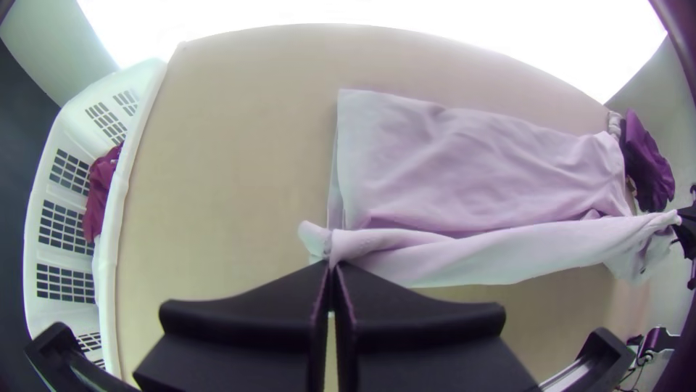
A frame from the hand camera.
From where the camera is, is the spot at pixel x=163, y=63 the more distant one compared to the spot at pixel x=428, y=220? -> Yes
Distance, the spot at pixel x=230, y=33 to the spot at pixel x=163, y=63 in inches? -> roughly 4.7 in
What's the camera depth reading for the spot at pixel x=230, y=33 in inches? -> 12.5 in.
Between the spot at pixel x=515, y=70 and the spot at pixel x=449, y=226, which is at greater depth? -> The spot at pixel x=515, y=70, it's more distant.
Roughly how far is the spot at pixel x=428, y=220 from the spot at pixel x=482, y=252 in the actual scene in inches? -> They're about 3.6 in apart.
